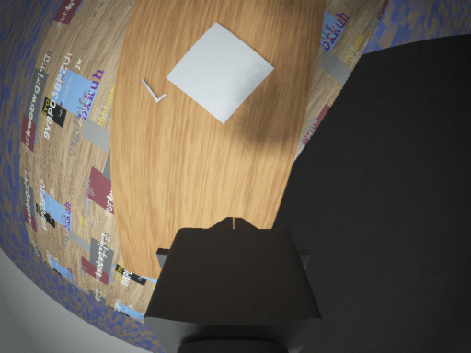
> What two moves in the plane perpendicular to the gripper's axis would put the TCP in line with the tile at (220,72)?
left by 0.019 m, up by 0.141 m
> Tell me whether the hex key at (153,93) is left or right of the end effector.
left
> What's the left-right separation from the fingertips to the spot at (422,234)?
right by 0.348 m
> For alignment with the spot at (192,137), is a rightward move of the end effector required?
nope
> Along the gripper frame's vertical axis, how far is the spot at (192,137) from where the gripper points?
up by 0.046 m
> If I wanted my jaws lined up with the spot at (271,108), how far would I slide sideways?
right by 0.055 m
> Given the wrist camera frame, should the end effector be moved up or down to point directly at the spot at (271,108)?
up
